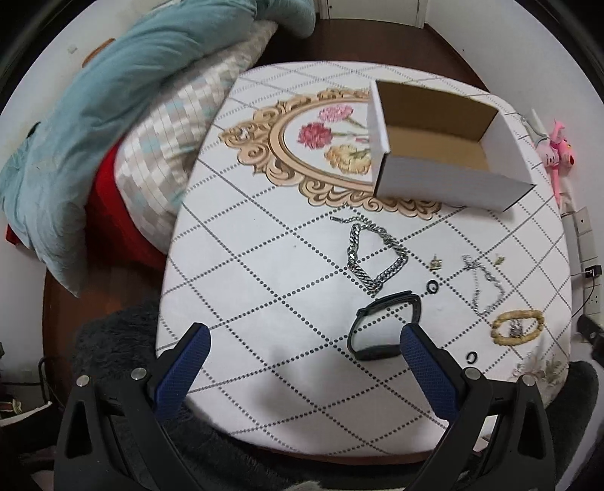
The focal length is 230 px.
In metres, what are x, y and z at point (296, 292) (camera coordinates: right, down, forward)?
(-0.007, 0.034, 0.217)

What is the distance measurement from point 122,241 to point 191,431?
1.218 ft

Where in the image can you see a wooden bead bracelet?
[517, 328]

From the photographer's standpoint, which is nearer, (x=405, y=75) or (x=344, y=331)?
(x=344, y=331)

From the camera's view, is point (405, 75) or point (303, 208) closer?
point (303, 208)

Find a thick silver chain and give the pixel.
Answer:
(374, 257)

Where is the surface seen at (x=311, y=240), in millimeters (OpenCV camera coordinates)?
(7, -16, 229)

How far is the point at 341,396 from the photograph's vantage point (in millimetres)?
187

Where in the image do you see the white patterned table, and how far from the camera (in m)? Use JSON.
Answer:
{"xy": [264, 302], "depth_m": 0.218}

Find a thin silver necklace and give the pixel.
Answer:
(485,283)

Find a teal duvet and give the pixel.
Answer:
(113, 94)

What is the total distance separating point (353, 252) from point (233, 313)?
132 mm

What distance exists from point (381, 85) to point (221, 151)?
0.221 m

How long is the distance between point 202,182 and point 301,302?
0.195 metres

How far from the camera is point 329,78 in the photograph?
0.973 ft

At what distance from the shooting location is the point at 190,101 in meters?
0.299

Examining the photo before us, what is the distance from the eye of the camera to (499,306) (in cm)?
18.4

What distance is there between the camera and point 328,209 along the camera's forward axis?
23.5 centimetres

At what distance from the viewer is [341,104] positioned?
10.86 inches

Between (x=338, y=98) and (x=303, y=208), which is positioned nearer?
(x=303, y=208)

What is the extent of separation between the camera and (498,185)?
6.41 inches

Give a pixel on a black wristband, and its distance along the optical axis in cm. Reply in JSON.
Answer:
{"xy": [381, 325], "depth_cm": 20.0}

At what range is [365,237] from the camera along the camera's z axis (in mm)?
223
